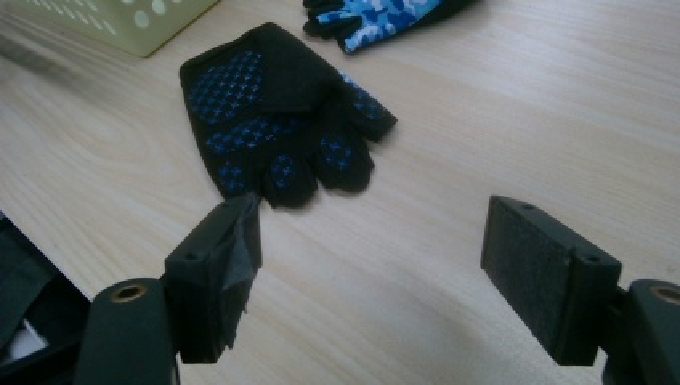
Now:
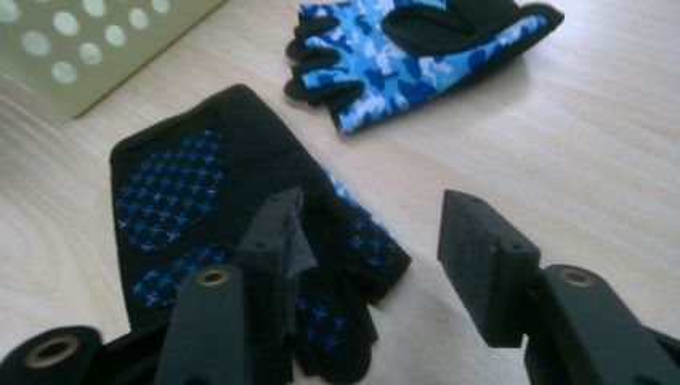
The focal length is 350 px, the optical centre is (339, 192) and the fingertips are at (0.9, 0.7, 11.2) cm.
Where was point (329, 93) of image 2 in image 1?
[337, 26]
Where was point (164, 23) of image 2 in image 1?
out of view
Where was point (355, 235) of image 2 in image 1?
[357, 101]
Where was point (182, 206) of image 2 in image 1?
[234, 97]
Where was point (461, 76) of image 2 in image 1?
[433, 6]
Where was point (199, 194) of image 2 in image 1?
[246, 90]
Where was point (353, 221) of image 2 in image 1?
[356, 94]
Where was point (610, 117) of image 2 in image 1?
[547, 33]
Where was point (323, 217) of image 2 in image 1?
[335, 95]
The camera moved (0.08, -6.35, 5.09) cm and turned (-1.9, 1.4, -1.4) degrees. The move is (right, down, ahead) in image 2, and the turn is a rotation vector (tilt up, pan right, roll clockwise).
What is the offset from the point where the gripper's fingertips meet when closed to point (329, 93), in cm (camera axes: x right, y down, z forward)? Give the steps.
Same point in image 1: (337, 26)
Lens distortion: small
Without the rotation = (337, 26) rotated by (1.9, -1.4, 1.4) degrees = (333, 11)
Shift in y = 11 - 93 = -82 px
Pixels from centre = 11 - 192 = -181 px
Depth = (focal length * move down - pixels from centre * move ahead) / shift = (350 * (-6.35) - (-181) * 5.09) / (-82) = (-2222.5 - (-921.29)) / (-82) = -1301.21 / (-82) = 15.9 cm
Right of the camera = (x - centre x) * depth / focal length = (329 - 339) * 15.9 / 350 = -0.5 cm
Down from the camera = (y - centre y) * depth / focal length = (93 - 192) * 15.9 / 350 = -4.5 cm
Offset = (right, down, depth) - fingertips = (-0.5, -4.5, 15.9) - (0.9, 0.7, 11.2) = (-1.4, -5.2, 4.7) cm
Between the fingers? no
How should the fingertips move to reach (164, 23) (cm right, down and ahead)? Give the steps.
Same point in image 1: out of view, so can't triangulate
Depth by eye ~ 18.7 cm
Right of the camera = (x - centre x) * depth / focal length = (164 - 339) * 18.7 / 350 = -9.3 cm
Down from the camera = (y - centre y) * depth / focal length = (23 - 192) * 18.7 / 350 = -9.0 cm
Offset = (right, down, depth) - fingertips = (-9.3, -9.0, 18.7) - (0.9, 0.7, 11.2) = (-10.2, -9.7, 7.5) cm
Between the fingers? no
